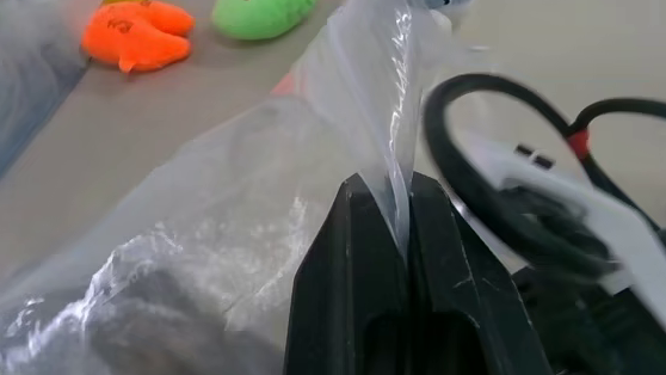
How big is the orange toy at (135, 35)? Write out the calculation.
Physical size ≈ 8.8 cm
Opposite edges: (82, 39), (185, 33)
Size in pixels = √((185 − 82)² + (39 − 33)²) = 103 px
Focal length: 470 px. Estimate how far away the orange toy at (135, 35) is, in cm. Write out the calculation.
Distance from the camera = focal length × physical size / size in pixels = 470 × 8.8 / 103 = 40.2 cm
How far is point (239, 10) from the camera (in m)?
0.39
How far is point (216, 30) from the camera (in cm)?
43.7
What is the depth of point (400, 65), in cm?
10.2
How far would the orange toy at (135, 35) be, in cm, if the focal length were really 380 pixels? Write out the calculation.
Distance from the camera = focal length × physical size / size in pixels = 380 × 8.8 / 103 = 32.5 cm
